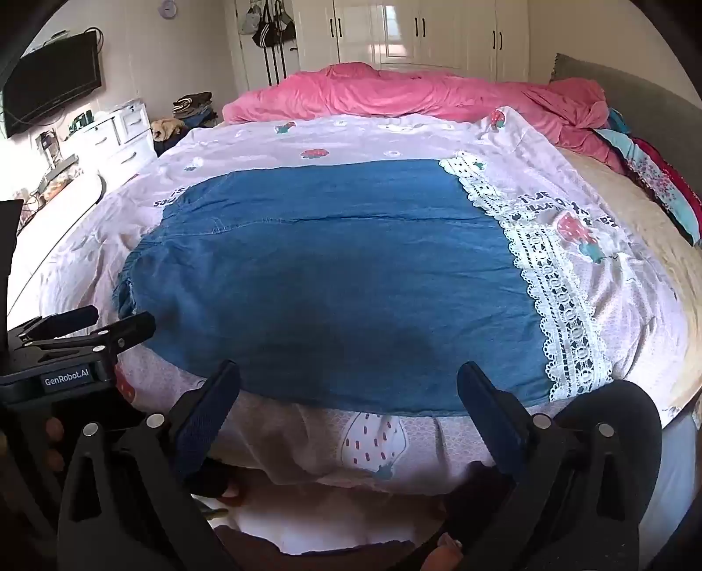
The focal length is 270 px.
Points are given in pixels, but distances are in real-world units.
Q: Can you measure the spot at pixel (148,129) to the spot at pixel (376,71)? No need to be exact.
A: roughly 147 centimeters
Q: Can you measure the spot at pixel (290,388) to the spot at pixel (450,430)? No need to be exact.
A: roughly 12 centimeters
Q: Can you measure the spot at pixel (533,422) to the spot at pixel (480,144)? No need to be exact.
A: roughly 62 centimeters
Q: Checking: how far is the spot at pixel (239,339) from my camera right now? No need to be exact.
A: roughly 19 centimeters
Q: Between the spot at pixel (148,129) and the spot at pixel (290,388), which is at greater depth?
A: the spot at pixel (148,129)
